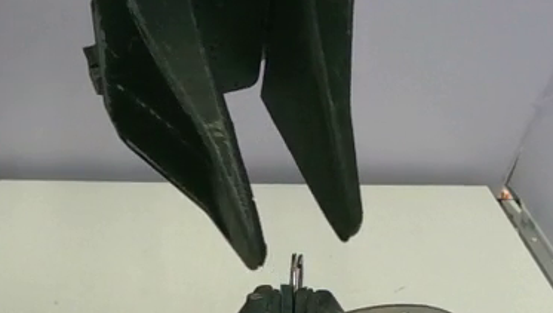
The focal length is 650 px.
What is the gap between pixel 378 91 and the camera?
803 mm

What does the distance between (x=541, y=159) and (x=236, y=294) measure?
45.7 centimetres

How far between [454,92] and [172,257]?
1.335 feet

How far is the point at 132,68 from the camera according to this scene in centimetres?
20.7

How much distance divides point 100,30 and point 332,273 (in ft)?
1.80

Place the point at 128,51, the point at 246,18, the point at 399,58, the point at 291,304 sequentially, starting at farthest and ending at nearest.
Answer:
the point at 399,58, the point at 246,18, the point at 128,51, the point at 291,304

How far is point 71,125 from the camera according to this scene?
0.77m

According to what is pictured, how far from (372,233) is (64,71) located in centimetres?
40.0

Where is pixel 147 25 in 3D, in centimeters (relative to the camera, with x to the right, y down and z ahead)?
(-3.4, -3.4, 17.9)

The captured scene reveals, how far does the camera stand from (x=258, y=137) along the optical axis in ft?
2.67

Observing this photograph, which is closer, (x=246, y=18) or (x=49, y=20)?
(x=246, y=18)

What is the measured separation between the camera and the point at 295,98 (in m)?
0.22

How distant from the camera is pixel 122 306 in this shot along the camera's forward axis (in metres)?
0.63

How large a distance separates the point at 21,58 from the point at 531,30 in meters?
0.59

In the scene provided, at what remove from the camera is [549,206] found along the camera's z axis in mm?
829

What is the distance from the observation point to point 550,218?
82.3cm

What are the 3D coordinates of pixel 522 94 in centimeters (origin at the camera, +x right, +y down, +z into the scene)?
(32.1, -8.0, 83.5)

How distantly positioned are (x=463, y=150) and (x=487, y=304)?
25.0cm

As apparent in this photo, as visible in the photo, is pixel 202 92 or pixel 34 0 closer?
pixel 202 92

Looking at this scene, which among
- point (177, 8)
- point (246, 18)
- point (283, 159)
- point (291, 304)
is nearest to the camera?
point (291, 304)

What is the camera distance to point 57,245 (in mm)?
691

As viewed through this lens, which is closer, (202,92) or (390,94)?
(202,92)

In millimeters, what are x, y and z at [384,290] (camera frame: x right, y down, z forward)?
(120, 148, 698)
